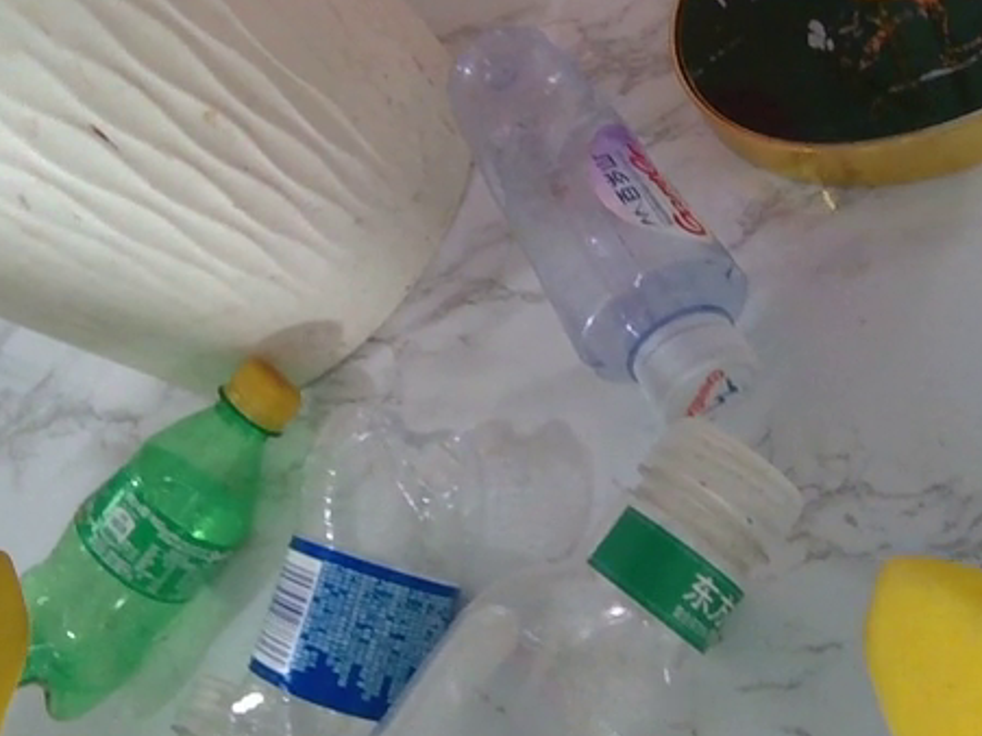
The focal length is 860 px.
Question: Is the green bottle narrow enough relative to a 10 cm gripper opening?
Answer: yep

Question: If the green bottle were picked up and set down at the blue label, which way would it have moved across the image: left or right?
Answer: right

